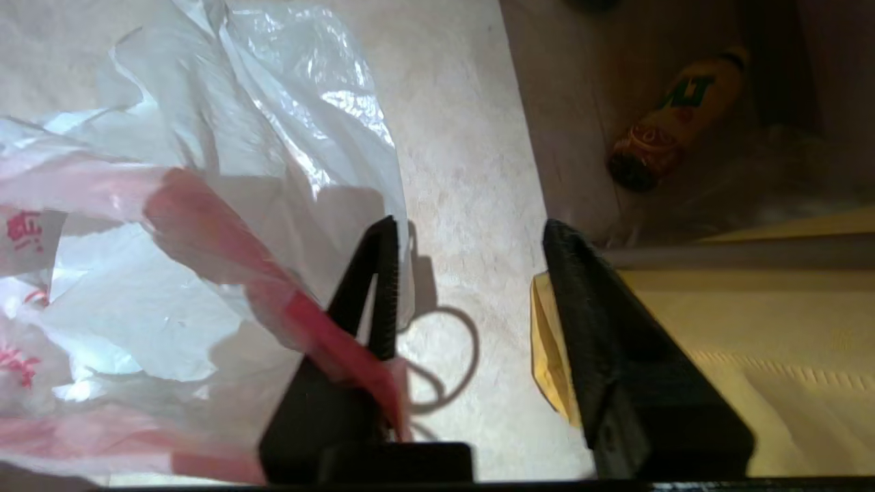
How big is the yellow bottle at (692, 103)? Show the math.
Physical span ≈ 19.9 cm
Edge pixels: (617, 183), (744, 49)
Span in the image = √((744 - 617)² + (183 - 49)²) = 185 px
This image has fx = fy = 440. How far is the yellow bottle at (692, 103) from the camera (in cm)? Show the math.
Depth = focal length · physical span / span in the image = 440 · 19.9 / 185 = 47.3 cm
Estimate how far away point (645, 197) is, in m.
0.486
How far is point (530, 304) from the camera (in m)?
0.457
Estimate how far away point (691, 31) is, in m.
0.503
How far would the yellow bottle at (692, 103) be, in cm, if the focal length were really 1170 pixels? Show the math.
Depth = focal length · physical span / span in the image = 1170 · 19.9 / 185 = 125.9 cm
